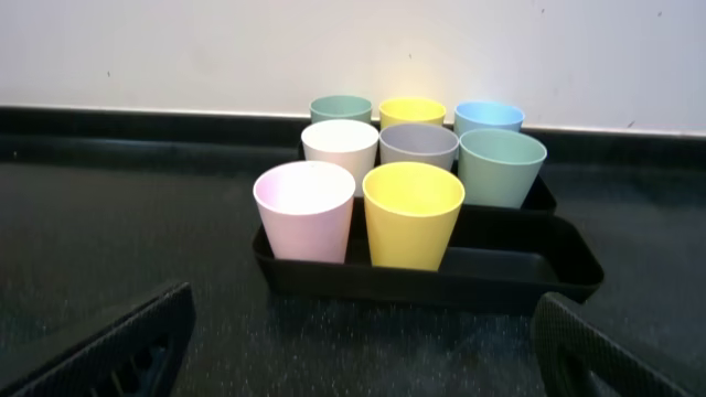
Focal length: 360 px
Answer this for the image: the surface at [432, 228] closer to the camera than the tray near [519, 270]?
yes
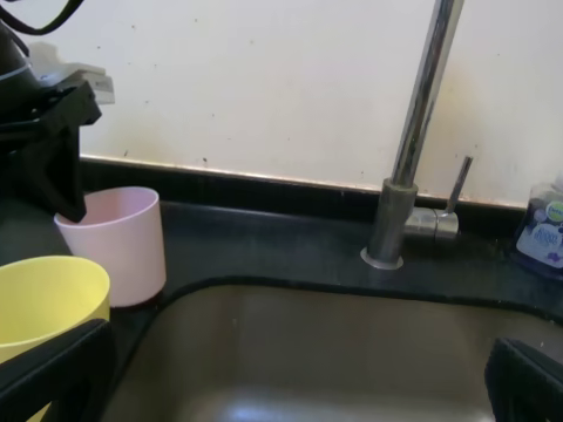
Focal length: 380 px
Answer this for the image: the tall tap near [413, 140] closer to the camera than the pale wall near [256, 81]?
yes
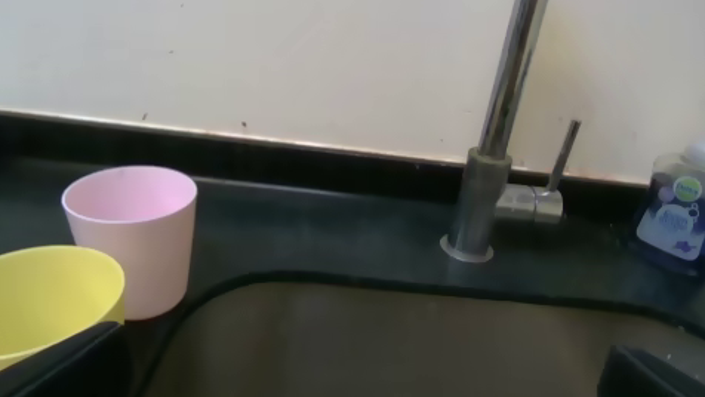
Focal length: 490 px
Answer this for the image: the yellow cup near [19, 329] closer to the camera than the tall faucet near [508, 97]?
yes
